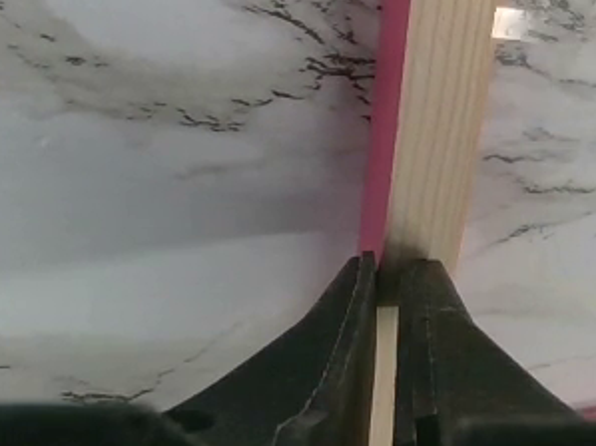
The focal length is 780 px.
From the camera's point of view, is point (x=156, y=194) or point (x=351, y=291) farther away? Point (x=156, y=194)
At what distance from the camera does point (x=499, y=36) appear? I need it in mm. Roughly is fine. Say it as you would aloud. One hundred forty-five millimetres
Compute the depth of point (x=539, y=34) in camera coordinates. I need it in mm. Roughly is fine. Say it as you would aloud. One hundred forty-seven millimetres
